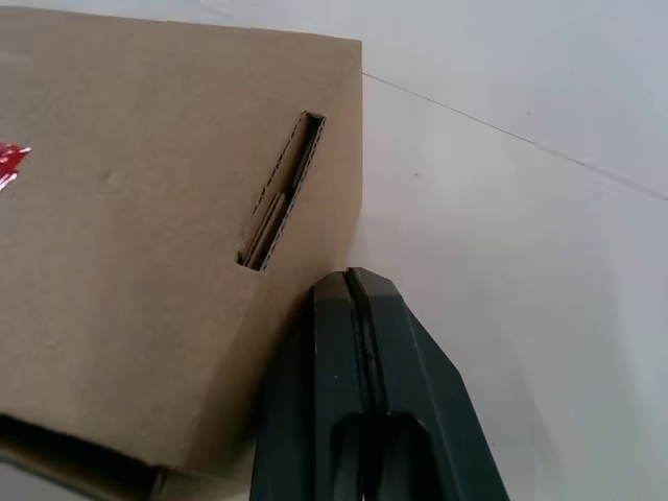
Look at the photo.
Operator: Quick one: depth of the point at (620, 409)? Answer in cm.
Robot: roughly 9.7cm
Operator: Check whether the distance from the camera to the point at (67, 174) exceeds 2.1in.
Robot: yep
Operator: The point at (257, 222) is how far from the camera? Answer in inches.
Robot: roughly 2.6in
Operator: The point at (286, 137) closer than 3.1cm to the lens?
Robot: nope
